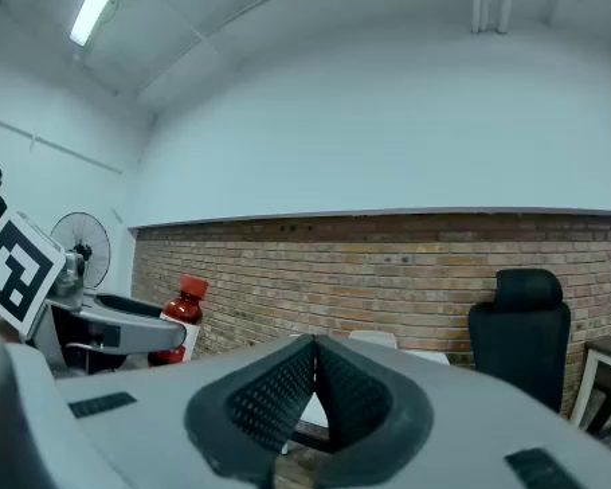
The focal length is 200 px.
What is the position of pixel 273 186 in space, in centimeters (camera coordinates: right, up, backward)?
(-17.9, 31.8, -108.0)

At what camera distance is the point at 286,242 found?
1194 mm

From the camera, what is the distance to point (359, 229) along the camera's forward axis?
1.02m

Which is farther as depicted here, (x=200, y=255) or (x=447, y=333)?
(x=200, y=255)

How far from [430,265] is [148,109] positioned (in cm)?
347.4

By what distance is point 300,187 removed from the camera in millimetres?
1010

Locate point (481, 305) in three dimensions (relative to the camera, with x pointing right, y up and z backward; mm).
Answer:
(713, -266, -653)

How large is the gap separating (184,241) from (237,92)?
1317 mm

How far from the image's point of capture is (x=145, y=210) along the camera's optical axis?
1.75 meters

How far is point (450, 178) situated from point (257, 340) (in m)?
1.36

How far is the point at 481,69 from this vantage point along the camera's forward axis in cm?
63.0

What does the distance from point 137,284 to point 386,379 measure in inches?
108.32

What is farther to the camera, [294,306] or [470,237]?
[294,306]

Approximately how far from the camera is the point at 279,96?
1147 millimetres

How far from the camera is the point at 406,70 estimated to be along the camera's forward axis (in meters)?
0.81

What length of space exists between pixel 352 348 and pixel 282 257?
1.11 m

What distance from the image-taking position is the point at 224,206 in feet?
4.02

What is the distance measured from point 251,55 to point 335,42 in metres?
0.83

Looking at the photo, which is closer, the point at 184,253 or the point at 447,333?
the point at 447,333

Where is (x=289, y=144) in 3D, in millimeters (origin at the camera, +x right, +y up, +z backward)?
(-97, 564, -1067)

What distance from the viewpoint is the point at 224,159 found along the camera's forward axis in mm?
1283
